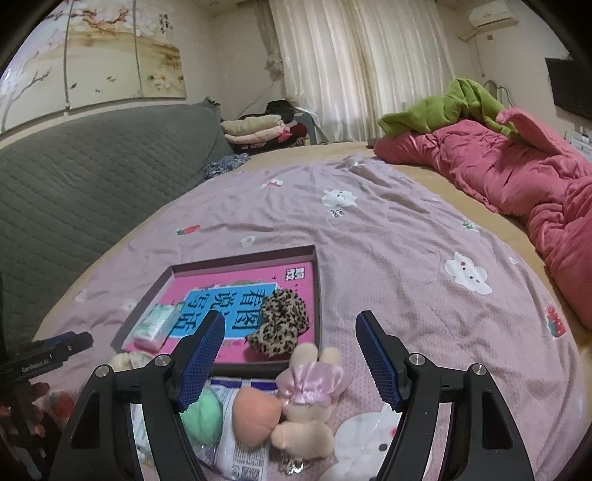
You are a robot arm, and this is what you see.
Question: Give the pixel coordinates of the peach ball.
Answer: (254,416)

Question: Could you estimate how far the green ball is from the camera in metres?
Answer: About 0.156 metres.

Question: Can you see a pink-bowed plush bunny?
Answer: Yep.

